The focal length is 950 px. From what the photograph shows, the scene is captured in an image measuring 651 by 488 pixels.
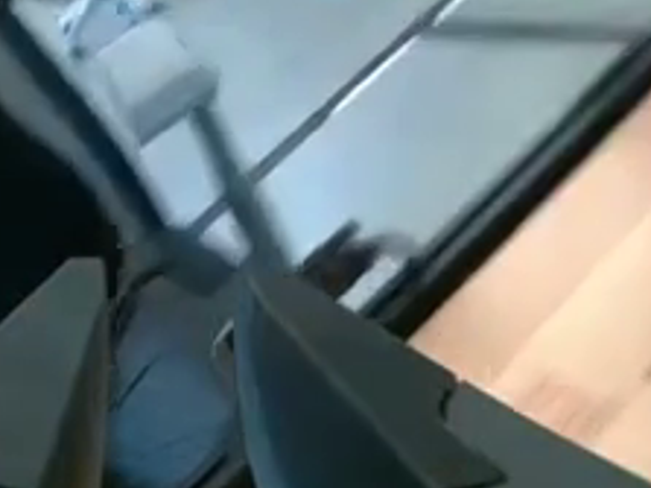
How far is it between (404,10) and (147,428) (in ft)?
7.111

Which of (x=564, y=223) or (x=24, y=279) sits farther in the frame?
(x=24, y=279)

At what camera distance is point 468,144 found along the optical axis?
6.970ft

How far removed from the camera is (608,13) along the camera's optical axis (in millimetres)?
2266

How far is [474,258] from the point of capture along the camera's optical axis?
439mm

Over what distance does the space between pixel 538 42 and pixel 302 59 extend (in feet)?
2.607

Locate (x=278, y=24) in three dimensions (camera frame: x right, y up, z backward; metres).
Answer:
(-0.155, 0.729, -3.165)

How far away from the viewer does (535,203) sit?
0.451 meters

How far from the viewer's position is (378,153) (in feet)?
7.425

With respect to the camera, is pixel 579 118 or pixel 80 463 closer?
pixel 80 463

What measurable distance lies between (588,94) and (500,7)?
213.1 cm

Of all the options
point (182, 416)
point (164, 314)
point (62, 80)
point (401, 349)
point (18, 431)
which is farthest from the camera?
point (62, 80)

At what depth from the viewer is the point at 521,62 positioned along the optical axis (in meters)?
2.274

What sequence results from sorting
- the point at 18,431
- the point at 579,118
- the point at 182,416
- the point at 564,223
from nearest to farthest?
the point at 18,431
the point at 564,223
the point at 579,118
the point at 182,416

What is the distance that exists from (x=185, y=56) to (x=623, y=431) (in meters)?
0.677

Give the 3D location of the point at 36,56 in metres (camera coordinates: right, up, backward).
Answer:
(-0.298, 0.194, -0.945)

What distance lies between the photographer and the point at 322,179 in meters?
2.281

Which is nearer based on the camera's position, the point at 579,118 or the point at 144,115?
the point at 579,118

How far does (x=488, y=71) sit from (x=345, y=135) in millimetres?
359

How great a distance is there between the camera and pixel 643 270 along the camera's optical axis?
38.9cm

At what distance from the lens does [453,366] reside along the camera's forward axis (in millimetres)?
392

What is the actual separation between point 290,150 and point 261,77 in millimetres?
519

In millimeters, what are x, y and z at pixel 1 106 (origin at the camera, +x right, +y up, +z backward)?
(-305, 129, -860)
